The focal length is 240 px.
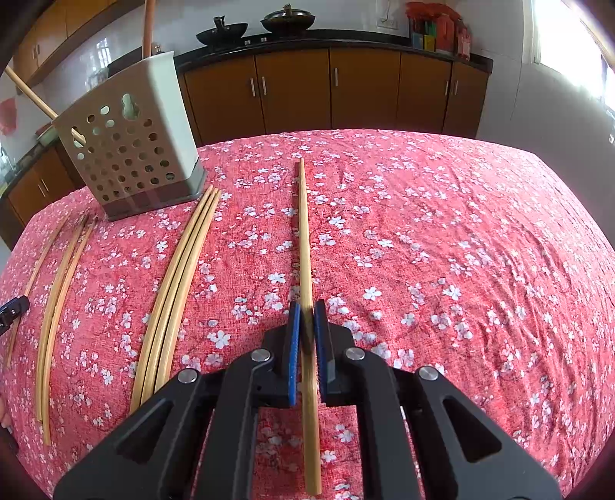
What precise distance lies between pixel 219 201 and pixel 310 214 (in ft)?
0.29

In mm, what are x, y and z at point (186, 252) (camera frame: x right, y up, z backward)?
(-90, -2, -161)

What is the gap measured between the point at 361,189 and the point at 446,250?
3.65 inches

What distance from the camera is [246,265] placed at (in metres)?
0.16

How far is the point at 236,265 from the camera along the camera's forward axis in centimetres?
15.7

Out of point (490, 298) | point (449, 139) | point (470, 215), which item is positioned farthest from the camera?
point (449, 139)

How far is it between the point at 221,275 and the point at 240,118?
4.163 ft

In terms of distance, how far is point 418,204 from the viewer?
192 millimetres

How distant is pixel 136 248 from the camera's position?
174 mm

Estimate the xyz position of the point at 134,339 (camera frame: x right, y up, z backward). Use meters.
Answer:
(-0.116, -0.060, -0.120)

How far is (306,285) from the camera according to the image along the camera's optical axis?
0.454ft

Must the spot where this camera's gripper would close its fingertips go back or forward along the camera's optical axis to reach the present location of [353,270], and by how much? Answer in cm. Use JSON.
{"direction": "forward", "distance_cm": 2.1}

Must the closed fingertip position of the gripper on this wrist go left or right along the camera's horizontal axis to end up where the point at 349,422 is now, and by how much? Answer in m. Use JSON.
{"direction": "right", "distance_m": 0.019}

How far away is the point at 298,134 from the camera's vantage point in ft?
0.95

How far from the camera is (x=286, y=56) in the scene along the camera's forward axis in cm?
90.3

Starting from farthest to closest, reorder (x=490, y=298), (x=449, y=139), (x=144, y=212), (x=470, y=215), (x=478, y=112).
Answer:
(x=478, y=112)
(x=449, y=139)
(x=144, y=212)
(x=470, y=215)
(x=490, y=298)

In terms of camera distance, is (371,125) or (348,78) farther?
(371,125)

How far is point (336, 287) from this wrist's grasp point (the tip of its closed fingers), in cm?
2.5

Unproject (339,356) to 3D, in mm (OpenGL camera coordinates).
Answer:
(11, -37, -76)

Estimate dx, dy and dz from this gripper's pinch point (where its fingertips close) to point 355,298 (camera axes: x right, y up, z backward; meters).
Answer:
(0.027, 0.008, -0.008)

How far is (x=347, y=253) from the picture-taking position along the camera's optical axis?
15.9 cm

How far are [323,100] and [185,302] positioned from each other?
132.2 cm

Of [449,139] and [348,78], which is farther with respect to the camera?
[348,78]

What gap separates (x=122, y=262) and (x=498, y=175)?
448 mm

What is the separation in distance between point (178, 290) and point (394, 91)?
1.49 metres

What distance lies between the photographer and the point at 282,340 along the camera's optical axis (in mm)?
86
